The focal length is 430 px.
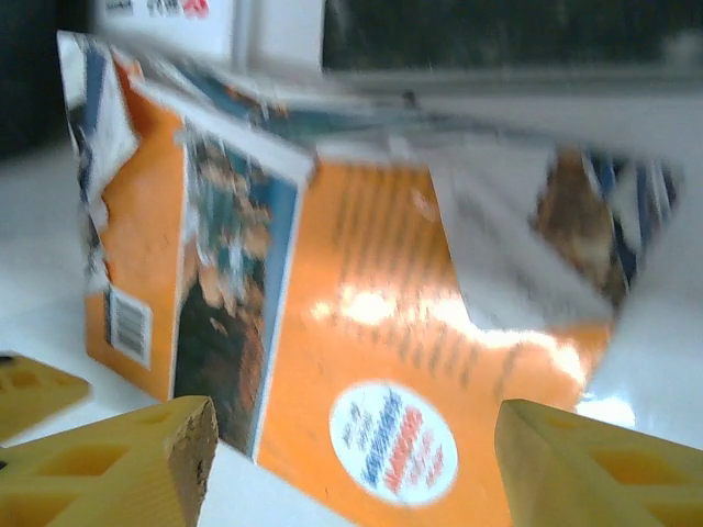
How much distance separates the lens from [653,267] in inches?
4.28

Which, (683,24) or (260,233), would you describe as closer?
(683,24)

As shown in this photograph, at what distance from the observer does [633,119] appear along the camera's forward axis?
0.336 ft

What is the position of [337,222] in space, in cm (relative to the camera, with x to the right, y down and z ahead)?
(-0.3, -1.3, 14.5)

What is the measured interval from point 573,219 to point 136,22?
0.588ft

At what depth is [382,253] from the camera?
14.1 cm

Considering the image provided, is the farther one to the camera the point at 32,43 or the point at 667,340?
the point at 32,43

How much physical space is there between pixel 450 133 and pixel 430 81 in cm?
1.5

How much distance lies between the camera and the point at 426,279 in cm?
13.8

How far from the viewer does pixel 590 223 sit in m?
0.113

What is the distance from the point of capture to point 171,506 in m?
0.074

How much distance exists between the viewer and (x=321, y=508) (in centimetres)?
18.4

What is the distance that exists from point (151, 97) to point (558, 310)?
0.535ft

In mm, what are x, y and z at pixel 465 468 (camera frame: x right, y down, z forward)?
(40, 71, 146)

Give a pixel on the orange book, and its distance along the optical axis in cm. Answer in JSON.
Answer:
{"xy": [385, 331], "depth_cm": 14.8}

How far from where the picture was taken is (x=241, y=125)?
15.0cm

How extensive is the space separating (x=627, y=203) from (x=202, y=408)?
0.112 metres
